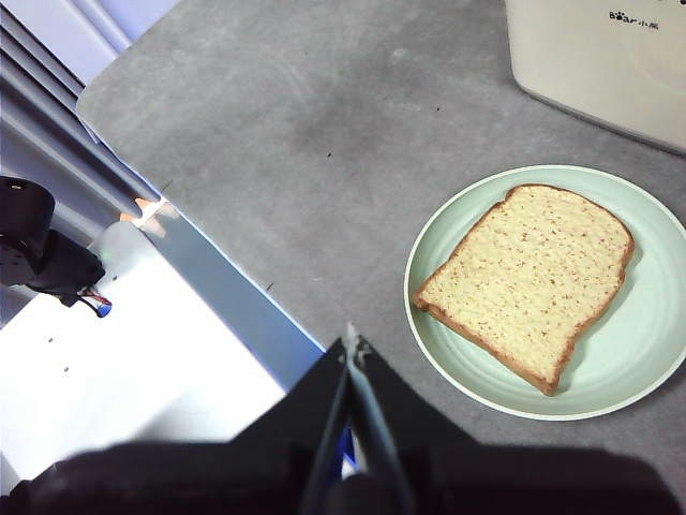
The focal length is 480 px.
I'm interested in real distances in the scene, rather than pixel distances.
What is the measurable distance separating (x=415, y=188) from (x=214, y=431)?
27.6cm

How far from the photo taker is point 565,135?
0.423 m

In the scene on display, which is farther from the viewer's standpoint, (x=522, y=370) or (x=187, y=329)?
(x=187, y=329)

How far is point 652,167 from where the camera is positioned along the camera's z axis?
383 mm

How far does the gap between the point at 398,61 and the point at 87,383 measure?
46.5cm

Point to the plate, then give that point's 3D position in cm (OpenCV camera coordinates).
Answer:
(649, 359), at (19.6, 6.9, 32.0)

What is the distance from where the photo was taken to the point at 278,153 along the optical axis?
53.9cm

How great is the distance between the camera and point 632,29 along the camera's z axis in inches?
12.16

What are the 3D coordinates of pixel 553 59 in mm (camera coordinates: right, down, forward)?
(158, -154, 381)

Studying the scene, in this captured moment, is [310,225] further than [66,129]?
No

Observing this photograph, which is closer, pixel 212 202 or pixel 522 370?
pixel 522 370

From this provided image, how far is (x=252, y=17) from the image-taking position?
2.253ft

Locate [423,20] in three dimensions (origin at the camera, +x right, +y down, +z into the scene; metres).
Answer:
(0.083, -0.271, 0.559)

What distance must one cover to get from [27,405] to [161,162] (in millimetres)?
304

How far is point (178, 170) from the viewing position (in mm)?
585

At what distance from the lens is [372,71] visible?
0.549 meters

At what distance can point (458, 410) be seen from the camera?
1.149ft

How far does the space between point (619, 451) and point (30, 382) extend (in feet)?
1.752
